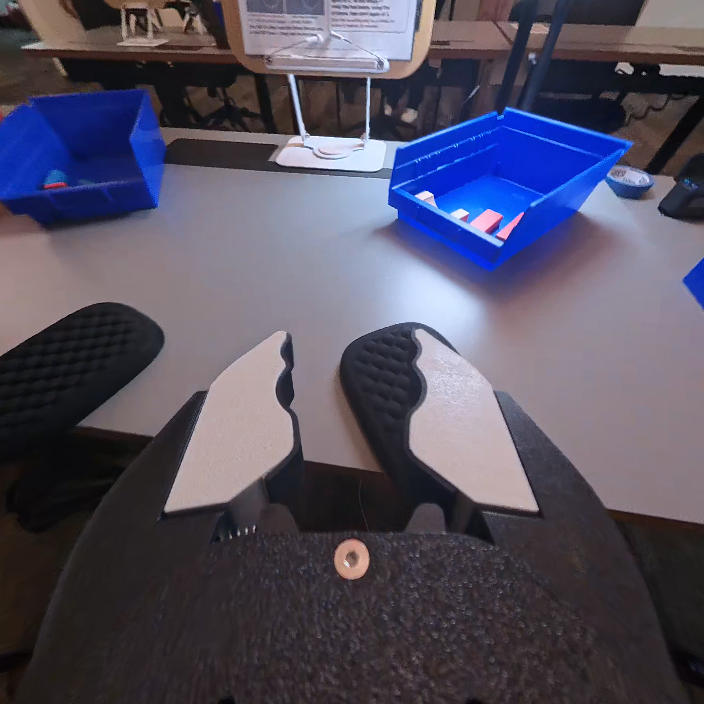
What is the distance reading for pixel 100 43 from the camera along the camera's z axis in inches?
62.79

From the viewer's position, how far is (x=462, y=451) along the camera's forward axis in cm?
7.3

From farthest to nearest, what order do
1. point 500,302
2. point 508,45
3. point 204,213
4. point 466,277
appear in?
point 508,45 > point 204,213 > point 466,277 > point 500,302

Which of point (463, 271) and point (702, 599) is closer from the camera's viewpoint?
point (463, 271)

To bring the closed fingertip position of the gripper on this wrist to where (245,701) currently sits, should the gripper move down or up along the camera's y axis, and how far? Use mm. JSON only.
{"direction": "down", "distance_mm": 52}

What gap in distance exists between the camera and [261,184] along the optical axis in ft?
1.876

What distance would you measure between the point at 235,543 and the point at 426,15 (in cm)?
71.0

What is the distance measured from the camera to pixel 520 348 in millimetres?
342

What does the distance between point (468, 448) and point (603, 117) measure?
2.481 m

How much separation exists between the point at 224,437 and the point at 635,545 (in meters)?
1.287

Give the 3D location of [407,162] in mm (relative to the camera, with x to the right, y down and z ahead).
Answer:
(85, -289, 451)

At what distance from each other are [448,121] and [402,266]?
2134 millimetres

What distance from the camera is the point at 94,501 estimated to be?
2.815 feet

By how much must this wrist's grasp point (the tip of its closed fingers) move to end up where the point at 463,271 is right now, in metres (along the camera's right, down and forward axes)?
(0.159, -0.106, 0.277)

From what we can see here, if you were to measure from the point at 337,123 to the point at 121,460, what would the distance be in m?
2.989

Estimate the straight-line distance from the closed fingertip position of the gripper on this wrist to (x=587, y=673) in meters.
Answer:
0.121

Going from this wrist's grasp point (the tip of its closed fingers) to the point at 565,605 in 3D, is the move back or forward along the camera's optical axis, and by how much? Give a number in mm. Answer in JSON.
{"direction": "back", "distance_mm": 100}

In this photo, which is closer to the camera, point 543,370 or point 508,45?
point 543,370

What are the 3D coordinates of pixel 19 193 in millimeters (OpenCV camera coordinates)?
(-529, -253, 470)

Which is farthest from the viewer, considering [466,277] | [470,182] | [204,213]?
[470,182]

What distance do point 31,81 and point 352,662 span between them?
6347mm

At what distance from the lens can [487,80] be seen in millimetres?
1536

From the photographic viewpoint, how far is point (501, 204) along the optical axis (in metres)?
0.529

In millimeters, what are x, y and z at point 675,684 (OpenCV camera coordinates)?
(45, 46, 41)

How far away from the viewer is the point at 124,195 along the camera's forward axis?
48.2 cm

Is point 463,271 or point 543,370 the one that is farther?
point 463,271

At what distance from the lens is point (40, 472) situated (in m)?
0.884
